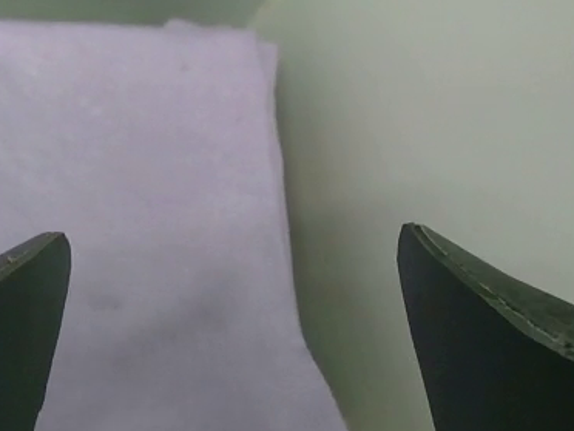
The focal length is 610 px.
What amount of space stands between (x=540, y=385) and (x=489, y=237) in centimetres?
13.9

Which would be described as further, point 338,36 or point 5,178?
point 338,36

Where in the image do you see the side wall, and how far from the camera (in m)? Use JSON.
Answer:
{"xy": [528, 65], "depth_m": 0.194}

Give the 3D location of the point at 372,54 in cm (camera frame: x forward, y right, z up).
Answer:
(25.0, 3.5, 6.6)

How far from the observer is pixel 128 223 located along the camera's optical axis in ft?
0.80

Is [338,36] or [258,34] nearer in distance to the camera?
[338,36]

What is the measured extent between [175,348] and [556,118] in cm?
16.0

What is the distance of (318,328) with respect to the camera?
30.5cm

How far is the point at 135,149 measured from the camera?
0.817 feet

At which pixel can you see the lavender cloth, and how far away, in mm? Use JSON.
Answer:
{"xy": [67, 159], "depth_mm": 236}

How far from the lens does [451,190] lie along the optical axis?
22.6 cm

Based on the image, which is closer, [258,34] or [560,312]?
[560,312]

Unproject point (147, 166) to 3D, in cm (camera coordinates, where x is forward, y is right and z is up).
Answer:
(25.0, -5.8, 2.1)

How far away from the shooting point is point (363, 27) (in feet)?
0.83

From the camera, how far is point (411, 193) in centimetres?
24.2

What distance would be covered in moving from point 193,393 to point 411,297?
127 mm

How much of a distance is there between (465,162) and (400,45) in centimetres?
5.4

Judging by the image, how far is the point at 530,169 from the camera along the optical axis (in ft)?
0.65

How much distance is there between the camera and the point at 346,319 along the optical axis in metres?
0.28
